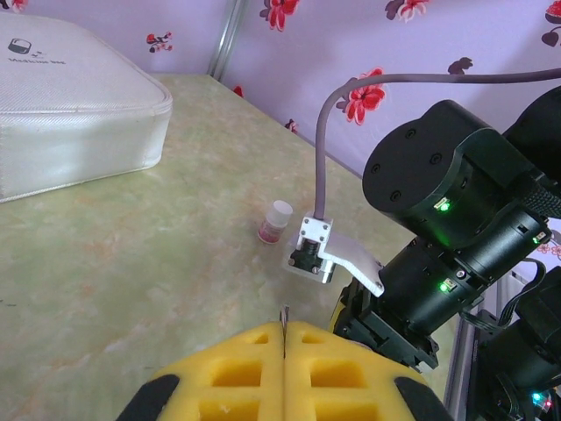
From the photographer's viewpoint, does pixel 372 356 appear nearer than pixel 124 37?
Yes

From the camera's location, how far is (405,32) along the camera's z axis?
648 millimetres

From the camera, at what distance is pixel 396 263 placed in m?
0.251

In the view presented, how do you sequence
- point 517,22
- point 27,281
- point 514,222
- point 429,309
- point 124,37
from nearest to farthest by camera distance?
point 514,222 → point 429,309 → point 27,281 → point 517,22 → point 124,37

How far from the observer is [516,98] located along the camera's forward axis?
0.589 metres

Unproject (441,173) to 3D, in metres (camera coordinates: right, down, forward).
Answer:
(0.078, -0.018, 0.167)

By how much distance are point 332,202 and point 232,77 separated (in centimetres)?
47.6

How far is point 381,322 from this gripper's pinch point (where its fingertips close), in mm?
151

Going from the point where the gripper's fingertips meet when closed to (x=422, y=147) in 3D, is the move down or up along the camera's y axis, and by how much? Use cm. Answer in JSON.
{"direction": "up", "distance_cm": 6.3}

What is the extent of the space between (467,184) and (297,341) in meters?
0.140

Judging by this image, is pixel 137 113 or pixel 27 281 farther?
pixel 137 113

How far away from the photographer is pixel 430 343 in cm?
24.1

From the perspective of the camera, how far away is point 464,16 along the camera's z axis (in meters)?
0.594

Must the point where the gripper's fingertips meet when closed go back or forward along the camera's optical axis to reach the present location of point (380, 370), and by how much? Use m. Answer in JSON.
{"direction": "back", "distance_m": 0.030}

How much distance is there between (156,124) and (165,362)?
0.880 feet

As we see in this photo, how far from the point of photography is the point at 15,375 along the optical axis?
0.223 meters

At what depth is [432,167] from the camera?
0.566 ft

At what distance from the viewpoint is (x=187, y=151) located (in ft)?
1.725

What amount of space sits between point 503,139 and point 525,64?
0.544 m

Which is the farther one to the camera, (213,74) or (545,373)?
(213,74)

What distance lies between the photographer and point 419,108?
0.672m

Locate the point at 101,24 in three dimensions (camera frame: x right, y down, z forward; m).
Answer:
(-0.308, -0.319, 0.585)

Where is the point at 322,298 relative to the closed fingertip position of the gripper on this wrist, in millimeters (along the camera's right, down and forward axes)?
(47, 72, 302)

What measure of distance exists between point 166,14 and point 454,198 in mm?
703

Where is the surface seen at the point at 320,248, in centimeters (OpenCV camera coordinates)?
(2.8, 2.7, 24.7)

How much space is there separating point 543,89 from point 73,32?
0.721 m

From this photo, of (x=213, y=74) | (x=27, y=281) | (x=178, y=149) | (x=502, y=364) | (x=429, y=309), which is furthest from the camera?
(x=213, y=74)
